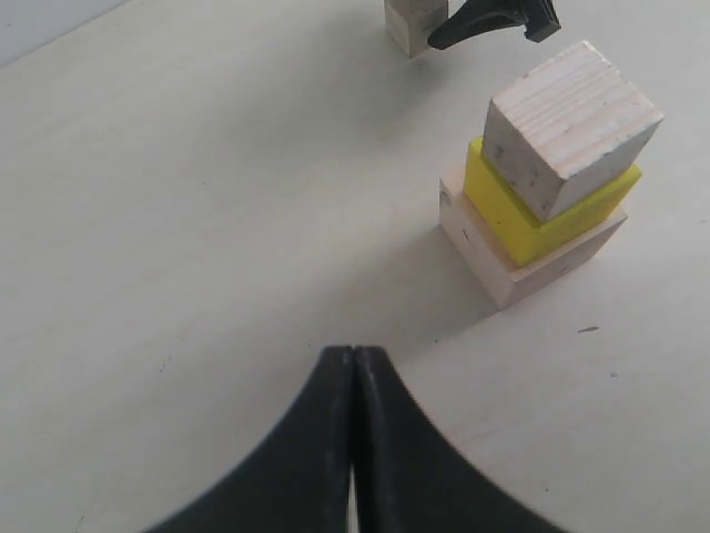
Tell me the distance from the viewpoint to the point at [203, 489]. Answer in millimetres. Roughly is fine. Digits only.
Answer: 380
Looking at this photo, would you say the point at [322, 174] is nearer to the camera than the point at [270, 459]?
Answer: no
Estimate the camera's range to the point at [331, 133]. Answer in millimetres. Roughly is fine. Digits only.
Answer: 466
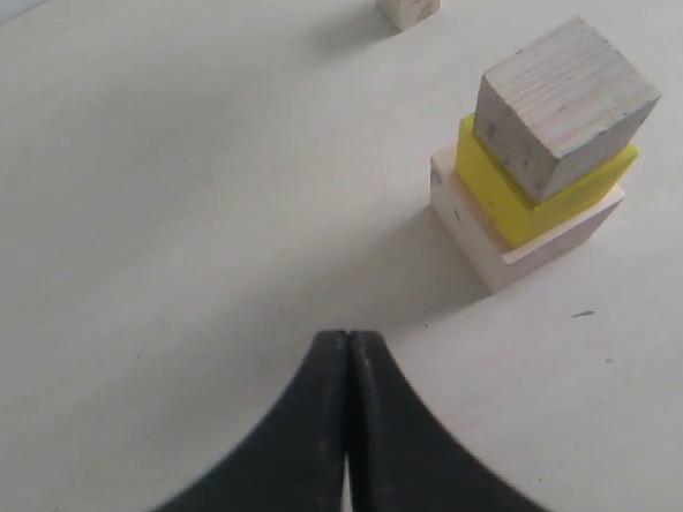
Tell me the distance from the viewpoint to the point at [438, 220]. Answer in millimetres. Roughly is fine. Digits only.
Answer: 417
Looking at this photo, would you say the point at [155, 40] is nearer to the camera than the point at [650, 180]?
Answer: no
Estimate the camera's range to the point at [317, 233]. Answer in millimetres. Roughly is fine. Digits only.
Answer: 427
